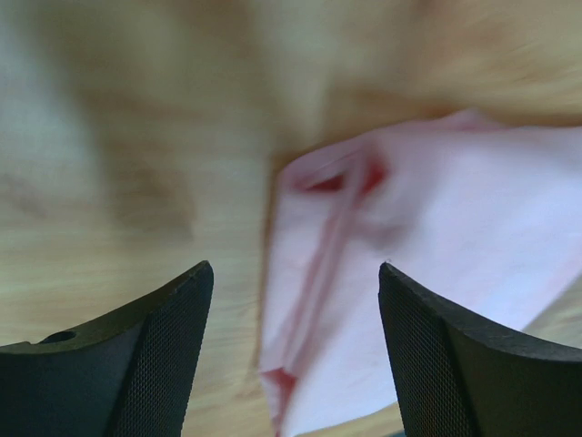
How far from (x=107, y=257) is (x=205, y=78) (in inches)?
3.38

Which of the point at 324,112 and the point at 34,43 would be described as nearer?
the point at 34,43

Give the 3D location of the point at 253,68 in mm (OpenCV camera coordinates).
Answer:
(-15, -51, 120)

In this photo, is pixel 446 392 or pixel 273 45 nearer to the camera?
pixel 446 392

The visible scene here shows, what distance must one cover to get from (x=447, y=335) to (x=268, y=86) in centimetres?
9.7

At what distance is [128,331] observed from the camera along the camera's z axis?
0.249 ft

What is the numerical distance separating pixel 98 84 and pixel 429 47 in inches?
4.70

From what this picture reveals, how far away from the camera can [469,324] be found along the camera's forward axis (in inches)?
3.25

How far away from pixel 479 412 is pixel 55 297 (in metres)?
0.164

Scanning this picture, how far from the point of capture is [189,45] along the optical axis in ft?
0.355

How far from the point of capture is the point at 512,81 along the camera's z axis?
16.4 cm

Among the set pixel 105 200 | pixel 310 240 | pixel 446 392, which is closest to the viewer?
pixel 446 392

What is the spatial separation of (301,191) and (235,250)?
0.044m

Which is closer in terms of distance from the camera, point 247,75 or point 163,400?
point 163,400

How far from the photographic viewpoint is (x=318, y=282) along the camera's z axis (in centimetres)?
20.2

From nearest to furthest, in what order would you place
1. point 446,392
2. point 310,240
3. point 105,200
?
point 446,392 < point 105,200 < point 310,240

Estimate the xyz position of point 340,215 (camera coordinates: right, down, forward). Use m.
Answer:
(0.021, -0.003, 0.168)

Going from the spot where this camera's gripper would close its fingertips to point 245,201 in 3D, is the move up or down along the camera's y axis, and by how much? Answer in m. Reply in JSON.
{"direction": "up", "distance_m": 0.029}

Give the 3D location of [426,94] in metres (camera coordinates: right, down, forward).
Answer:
(0.055, -0.055, 0.152)

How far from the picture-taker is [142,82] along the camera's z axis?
0.362 ft

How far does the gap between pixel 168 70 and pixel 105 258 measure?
0.084 m

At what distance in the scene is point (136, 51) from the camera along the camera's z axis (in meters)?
0.104

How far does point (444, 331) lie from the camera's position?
0.080m

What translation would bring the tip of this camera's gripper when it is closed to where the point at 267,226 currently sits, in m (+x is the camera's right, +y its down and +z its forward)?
(-0.013, -0.018, 0.021)

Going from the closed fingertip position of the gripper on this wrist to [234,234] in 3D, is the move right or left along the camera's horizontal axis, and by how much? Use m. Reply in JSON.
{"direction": "left", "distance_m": 0.028}

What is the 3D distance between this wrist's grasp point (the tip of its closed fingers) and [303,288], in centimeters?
6.4

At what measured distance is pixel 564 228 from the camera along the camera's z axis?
9.03 inches
